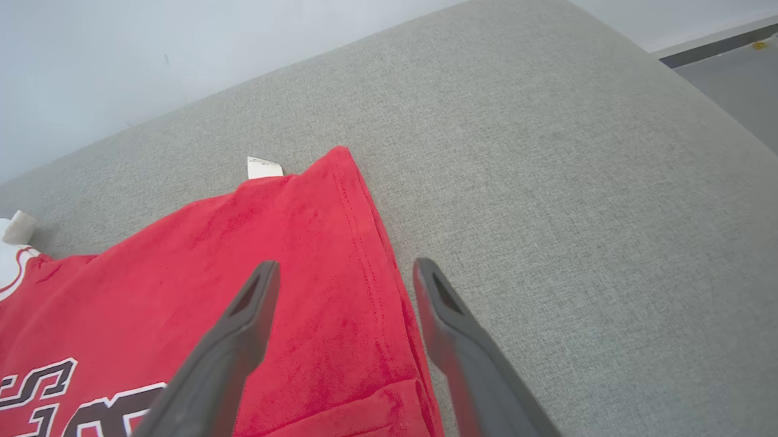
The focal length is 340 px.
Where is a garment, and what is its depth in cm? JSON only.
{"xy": [51, 366], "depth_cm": 22.7}
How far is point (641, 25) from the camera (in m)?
0.59
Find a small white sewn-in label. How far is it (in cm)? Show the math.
Location: (261, 168)
Edges: (247, 167), (281, 167)
Apparent size = 281 - 247 = 34 px
Real size ~ 2.6 cm
Depth = focal length * real size / apparent size = 340 * 2.6 / 34 = 26.0 cm
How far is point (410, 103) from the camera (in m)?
0.28
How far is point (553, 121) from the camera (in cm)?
24.7
